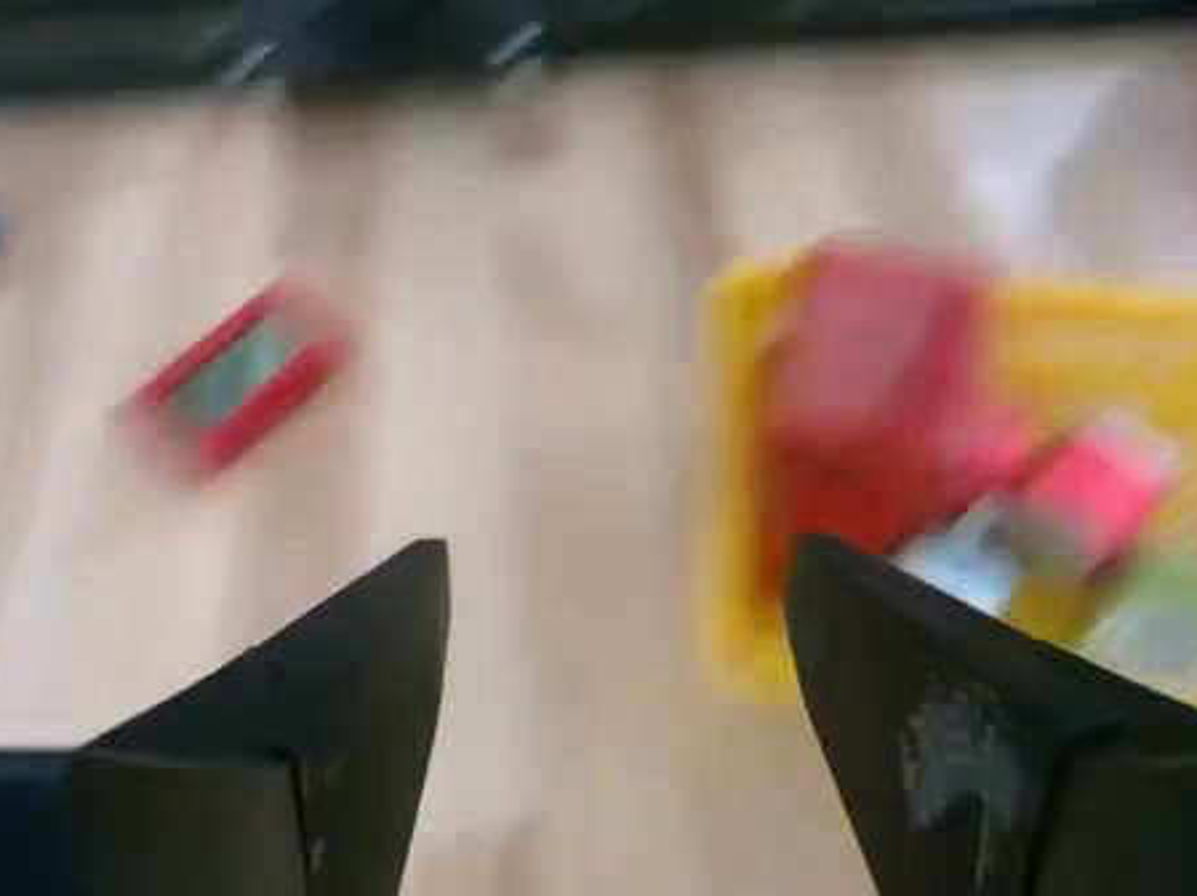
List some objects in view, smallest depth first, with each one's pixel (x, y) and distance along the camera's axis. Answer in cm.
red box: [873, 401], 19.1 cm
red rectangular box: [875, 353], 19.7 cm
white object: [969, 561], 21.9 cm
light green object: [219, 385], 28.0 cm
red box: [307, 342], 29.0 cm

